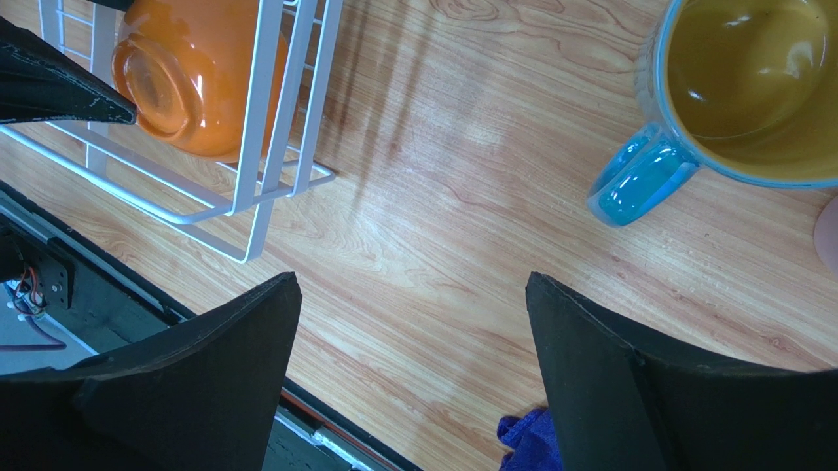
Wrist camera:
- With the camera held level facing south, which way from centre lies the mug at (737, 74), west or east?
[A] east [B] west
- [B] west
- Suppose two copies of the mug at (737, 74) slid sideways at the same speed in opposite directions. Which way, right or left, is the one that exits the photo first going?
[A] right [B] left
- [A] right
